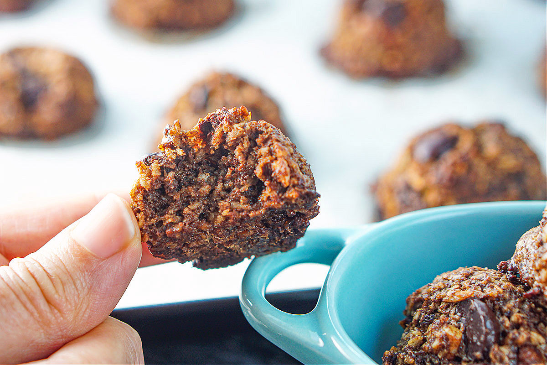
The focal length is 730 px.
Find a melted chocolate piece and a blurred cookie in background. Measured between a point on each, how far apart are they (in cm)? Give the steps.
Melted chocolate piece: at (479, 328), depth ≈ 13.7 cm
Blurred cookie in background: at (222, 98), depth ≈ 27.0 cm
Gap across the image ≈ 8.2 cm
Depth gap = 27.0 - 13.7 = 13.3 cm
Distance = sqrt(gap across the image^2 + depth gap^2) = sqrt(8.2^2 + 13.3^2) = 15.6 cm
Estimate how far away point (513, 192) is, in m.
0.242
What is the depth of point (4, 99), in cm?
30.3
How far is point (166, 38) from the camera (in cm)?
37.9
